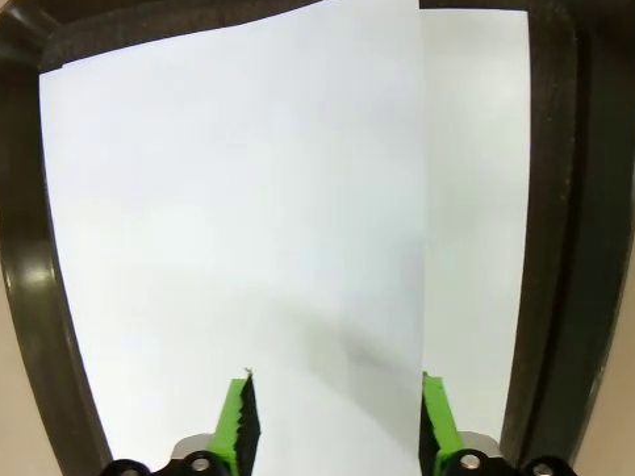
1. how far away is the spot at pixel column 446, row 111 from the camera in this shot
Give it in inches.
Approximately 6.3 in.
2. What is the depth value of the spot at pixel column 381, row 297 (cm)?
Approximately 18.4 cm.
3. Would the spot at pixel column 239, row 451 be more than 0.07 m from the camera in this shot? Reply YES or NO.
YES.
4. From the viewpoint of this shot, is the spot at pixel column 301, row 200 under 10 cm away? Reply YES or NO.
NO.
